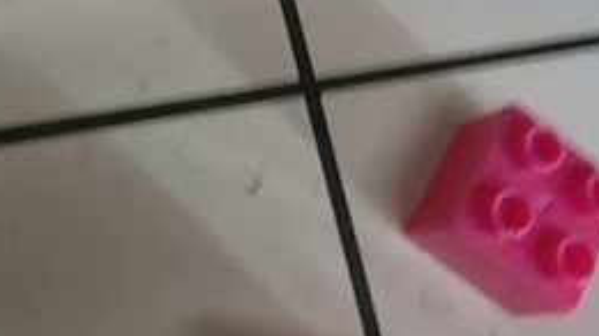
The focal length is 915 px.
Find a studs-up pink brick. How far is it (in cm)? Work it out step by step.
Position in the image: (516, 208)
Edges: (440, 159), (597, 264)
Size in the image = √((597 − 440)² + (264 − 159)²) = 189 px
Actual size ≈ 3.7 cm
Distance from the camera = focal length × actual size / size in the image = 915 × 3.7 / 189 = 17.9 cm
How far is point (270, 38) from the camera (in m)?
0.198
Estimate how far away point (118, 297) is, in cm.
17.5
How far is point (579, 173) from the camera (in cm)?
18.5
